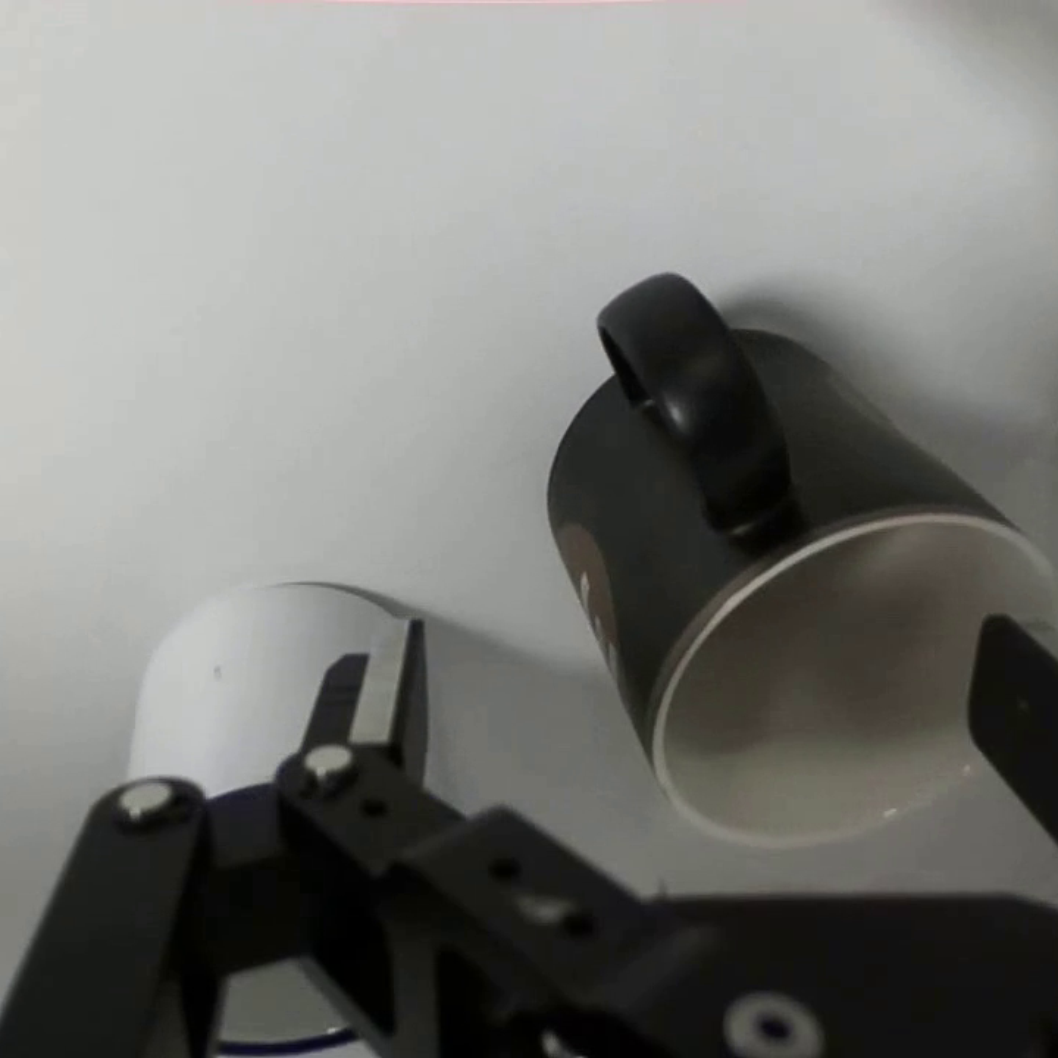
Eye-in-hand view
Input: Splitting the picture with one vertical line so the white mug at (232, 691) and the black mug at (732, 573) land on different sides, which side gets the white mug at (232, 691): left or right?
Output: left
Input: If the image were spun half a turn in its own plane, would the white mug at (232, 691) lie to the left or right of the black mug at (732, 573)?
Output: right
